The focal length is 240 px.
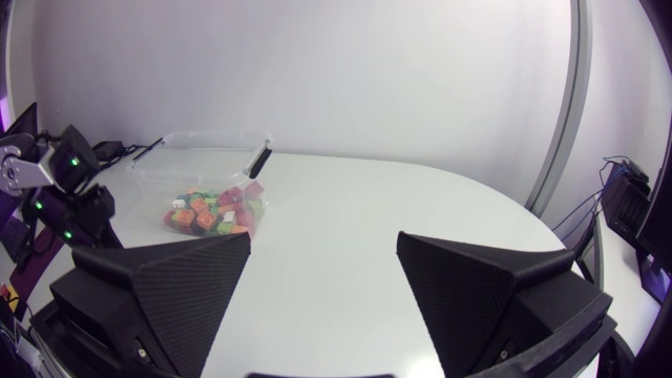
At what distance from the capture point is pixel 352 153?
77.4 cm

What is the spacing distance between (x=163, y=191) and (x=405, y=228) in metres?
0.501

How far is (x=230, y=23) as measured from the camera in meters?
0.578

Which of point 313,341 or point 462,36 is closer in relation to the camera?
point 313,341

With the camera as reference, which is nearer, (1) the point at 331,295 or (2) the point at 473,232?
(1) the point at 331,295

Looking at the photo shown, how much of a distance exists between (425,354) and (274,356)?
218 millimetres

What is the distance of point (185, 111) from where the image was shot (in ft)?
2.483

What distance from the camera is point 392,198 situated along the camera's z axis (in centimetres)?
57.8

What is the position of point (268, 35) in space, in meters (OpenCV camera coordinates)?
(-0.170, -0.414, 0.595)

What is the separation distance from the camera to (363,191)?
60.6cm

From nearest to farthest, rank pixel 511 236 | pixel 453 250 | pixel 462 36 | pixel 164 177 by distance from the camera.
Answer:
1. pixel 453 250
2. pixel 164 177
3. pixel 511 236
4. pixel 462 36

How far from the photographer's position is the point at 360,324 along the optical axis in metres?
0.309

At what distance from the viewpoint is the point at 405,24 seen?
535 millimetres

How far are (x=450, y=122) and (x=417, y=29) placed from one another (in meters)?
0.304

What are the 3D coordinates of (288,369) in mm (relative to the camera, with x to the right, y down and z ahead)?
(-52, 263, 246)

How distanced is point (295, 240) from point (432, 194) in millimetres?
377

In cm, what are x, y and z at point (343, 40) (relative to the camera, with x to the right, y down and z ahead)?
(4.8, -37.9, 58.5)

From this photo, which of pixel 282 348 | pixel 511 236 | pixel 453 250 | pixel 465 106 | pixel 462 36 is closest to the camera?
pixel 453 250

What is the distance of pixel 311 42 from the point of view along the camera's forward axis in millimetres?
599

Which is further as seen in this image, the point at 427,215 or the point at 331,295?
the point at 427,215

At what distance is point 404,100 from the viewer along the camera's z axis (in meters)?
0.656

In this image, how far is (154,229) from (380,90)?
2.334 feet

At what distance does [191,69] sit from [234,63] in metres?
0.178
